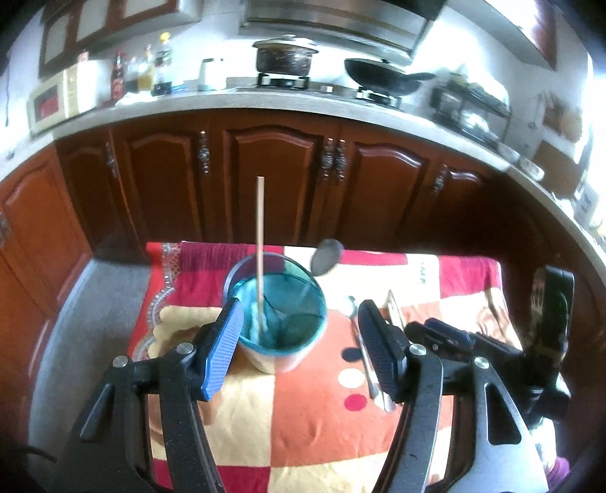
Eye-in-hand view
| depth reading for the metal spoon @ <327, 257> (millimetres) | 282 |
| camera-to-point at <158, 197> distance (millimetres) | 757 |
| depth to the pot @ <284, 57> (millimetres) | 595 |
